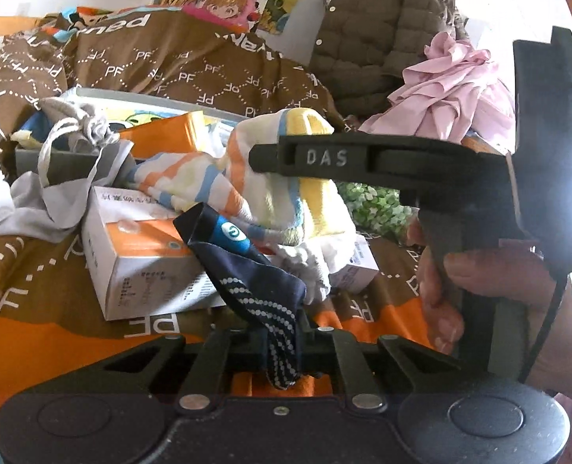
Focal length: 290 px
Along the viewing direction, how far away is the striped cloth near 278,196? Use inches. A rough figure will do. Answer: 7 in from the camera.
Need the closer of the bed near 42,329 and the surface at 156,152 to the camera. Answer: The bed near 42,329 is in front.
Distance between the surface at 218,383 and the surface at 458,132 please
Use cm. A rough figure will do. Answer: My estimate is 68 cm.
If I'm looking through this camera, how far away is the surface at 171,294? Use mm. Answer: Roughly 158 mm.
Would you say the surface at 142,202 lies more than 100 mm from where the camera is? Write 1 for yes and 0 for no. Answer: 1
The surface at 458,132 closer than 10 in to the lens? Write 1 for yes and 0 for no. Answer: 0
